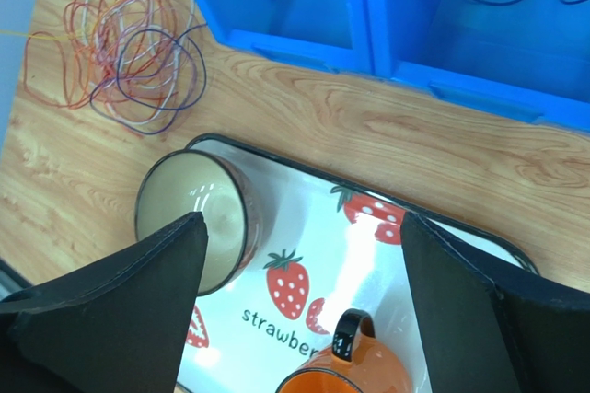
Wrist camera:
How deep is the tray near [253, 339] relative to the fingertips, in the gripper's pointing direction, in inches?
1.6in
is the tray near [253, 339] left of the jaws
yes
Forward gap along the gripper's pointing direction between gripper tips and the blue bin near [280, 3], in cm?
29.4cm
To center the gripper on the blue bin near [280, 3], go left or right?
left
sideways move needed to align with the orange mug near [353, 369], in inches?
1.4in right
